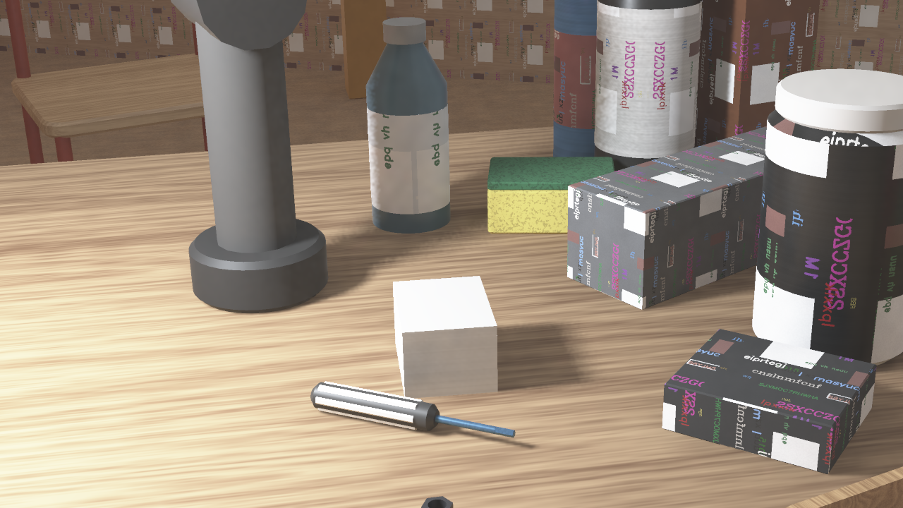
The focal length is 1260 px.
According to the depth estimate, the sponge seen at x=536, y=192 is 89.3 cm from the camera.
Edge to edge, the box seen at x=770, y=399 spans 9.6 cm.
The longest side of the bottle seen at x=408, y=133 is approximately 15.3 cm.
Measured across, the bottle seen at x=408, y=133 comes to 5.7 cm.
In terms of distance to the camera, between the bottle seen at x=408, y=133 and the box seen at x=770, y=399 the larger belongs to the bottle.
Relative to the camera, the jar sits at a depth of 66.7 cm.
